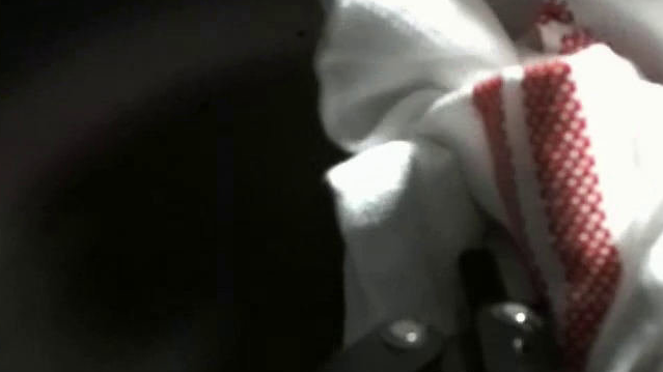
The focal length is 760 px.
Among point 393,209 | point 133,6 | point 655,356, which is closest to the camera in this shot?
point 655,356

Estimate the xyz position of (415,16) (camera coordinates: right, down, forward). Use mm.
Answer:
(16, -32, 145)

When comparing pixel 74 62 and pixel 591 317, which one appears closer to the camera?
pixel 591 317

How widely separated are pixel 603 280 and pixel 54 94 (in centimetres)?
13.8

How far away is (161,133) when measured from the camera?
19.7cm

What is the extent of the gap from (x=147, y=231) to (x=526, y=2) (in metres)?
0.110

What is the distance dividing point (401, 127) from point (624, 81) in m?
0.045

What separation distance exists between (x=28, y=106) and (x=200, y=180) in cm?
4.4

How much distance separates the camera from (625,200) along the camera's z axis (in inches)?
4.66

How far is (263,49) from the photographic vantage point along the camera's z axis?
19.1cm

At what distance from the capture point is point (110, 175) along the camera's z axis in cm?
19.9

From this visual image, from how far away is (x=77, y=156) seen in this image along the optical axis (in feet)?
0.650

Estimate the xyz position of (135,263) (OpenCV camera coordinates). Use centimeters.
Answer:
(-5.0, 2.0, 20.1)

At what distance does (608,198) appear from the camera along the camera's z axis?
0.385ft

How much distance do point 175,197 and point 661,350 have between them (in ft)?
0.422

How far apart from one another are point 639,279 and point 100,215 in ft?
0.454

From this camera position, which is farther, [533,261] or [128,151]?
[128,151]

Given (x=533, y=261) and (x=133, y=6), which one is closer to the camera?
(x=533, y=261)

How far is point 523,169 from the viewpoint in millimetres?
124

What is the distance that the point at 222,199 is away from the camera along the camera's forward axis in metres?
0.197

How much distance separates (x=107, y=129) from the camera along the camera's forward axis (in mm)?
197

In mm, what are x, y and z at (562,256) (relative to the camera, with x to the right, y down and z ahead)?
(37, 11, 120)

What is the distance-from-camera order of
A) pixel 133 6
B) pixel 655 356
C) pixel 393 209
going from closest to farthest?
pixel 655 356
pixel 393 209
pixel 133 6
